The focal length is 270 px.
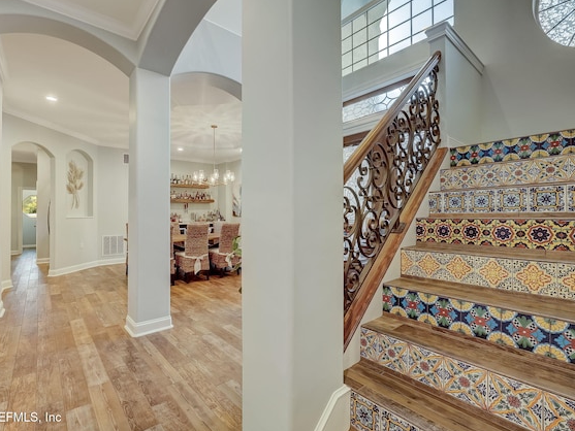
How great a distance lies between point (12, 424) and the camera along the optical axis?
1.40m

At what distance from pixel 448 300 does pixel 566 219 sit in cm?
69

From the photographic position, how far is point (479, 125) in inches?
131

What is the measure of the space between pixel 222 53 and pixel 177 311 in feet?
10.1

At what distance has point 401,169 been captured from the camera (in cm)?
179

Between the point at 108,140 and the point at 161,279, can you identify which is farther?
the point at 108,140

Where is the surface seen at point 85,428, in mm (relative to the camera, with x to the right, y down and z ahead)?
(-1062, 1116, 1375)

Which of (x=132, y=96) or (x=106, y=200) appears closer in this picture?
(x=132, y=96)

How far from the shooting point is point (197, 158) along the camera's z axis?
8.19 m

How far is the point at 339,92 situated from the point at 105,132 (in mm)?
6054

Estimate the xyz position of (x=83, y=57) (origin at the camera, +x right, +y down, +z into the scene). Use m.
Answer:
(-2.29, -1.77, 2.97)

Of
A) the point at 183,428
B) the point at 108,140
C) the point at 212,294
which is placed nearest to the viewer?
the point at 183,428

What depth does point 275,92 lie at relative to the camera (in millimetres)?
979

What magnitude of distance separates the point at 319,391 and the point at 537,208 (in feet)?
5.10

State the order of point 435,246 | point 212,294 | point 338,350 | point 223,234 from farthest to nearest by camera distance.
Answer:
point 223,234
point 212,294
point 435,246
point 338,350

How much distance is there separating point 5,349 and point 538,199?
402cm

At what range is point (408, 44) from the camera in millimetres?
4198

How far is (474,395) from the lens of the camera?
1012 mm

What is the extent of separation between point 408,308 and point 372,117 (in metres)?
2.87

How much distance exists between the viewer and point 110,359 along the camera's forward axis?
205 cm

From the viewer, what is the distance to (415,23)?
417 centimetres

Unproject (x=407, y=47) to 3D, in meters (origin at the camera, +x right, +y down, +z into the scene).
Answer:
(1.69, -2.39, 3.95)

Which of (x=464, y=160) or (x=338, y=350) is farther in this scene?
(x=464, y=160)
